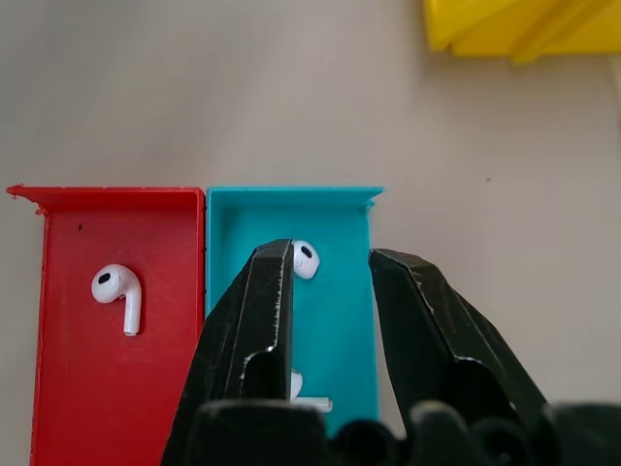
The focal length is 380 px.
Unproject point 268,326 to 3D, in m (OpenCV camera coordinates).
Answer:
(-0.006, 0.016, 0.064)

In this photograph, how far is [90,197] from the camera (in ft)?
0.483

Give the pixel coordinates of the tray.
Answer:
(345, 292)

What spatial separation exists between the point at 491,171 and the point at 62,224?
20.0 centimetres

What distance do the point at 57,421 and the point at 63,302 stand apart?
47 mm

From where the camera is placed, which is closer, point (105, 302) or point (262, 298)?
point (262, 298)

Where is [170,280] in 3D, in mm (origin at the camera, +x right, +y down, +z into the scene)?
(-57, 20, 163)

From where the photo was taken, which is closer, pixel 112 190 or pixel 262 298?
pixel 262 298

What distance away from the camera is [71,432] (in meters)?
0.150

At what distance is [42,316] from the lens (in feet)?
0.513

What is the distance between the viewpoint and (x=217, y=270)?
161 millimetres

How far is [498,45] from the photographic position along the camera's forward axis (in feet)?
0.618

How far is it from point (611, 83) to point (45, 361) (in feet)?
1.017

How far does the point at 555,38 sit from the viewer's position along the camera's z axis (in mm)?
178

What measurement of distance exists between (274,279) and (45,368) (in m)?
0.135

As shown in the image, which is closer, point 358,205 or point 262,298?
point 262,298

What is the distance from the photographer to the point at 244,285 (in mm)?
72

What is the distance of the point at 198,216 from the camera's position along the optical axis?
15.3cm
